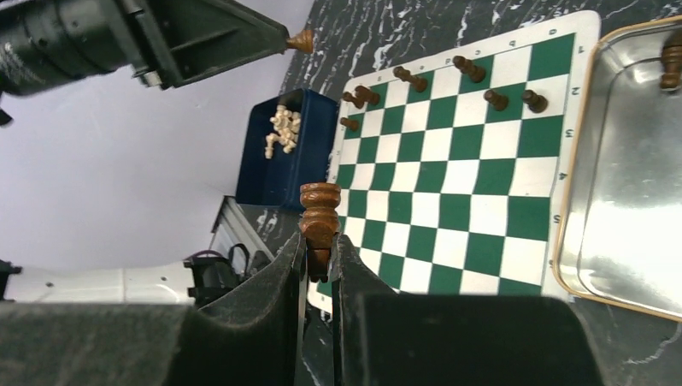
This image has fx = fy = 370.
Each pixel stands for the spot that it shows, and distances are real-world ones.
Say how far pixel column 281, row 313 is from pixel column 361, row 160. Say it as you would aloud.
forty-four centimetres

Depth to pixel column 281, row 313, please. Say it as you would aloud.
seven centimetres

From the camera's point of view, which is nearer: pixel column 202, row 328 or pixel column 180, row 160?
pixel column 202, row 328

